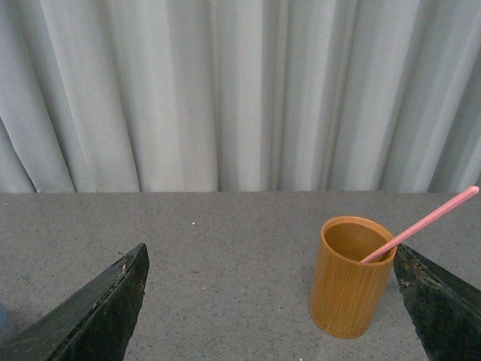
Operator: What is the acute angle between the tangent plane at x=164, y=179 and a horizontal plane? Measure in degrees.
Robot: Approx. 89°.
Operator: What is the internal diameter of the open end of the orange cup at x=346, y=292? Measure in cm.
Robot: Approx. 8 centimetres.
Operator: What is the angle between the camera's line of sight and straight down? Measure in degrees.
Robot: Approx. 60°.
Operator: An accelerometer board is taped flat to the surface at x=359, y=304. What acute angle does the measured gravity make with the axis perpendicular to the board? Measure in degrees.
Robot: Approx. 88°.
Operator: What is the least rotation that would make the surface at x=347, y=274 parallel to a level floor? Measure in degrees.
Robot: Approx. 89°.
